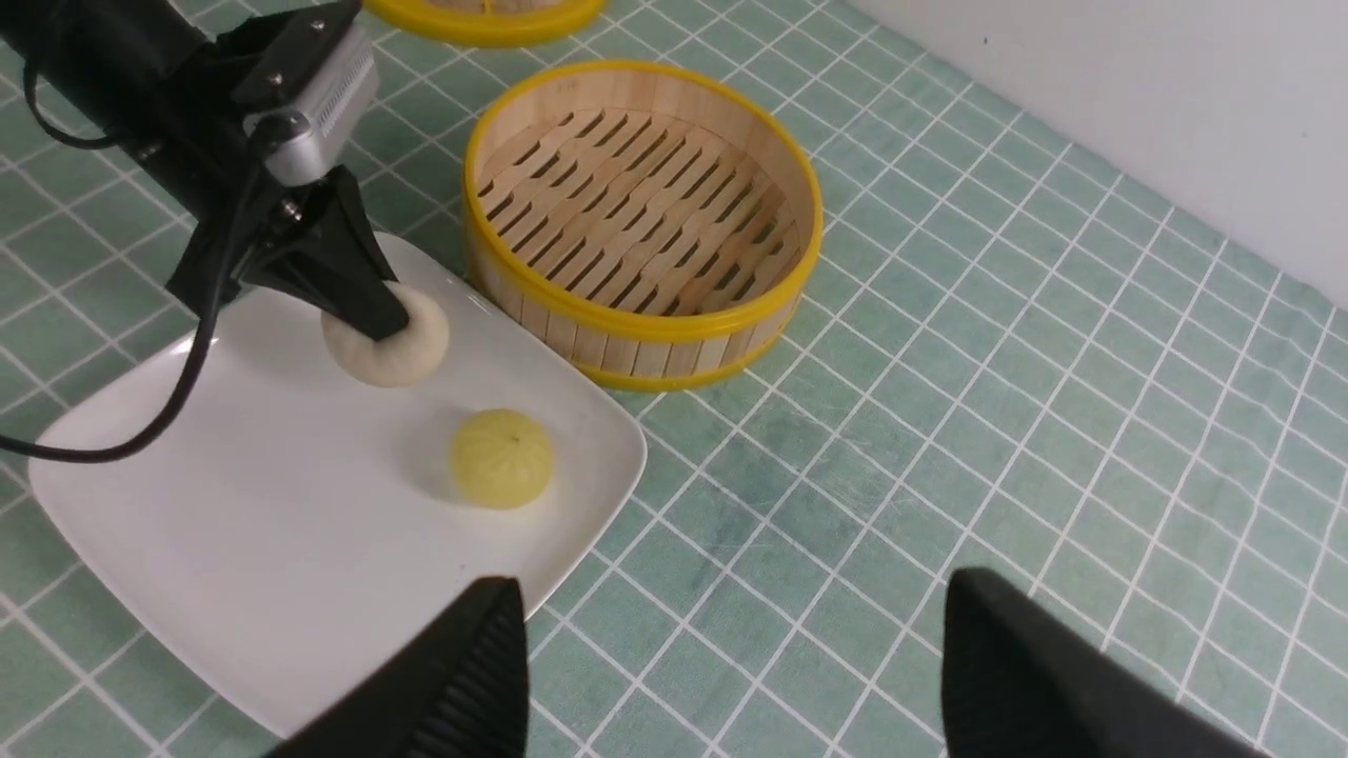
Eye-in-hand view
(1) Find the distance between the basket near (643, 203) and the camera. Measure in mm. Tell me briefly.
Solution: It's 634 mm away.
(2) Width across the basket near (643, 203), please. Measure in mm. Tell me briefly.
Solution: That'd be about 226 mm.
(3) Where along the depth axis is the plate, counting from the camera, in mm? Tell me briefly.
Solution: Roughly 483 mm.
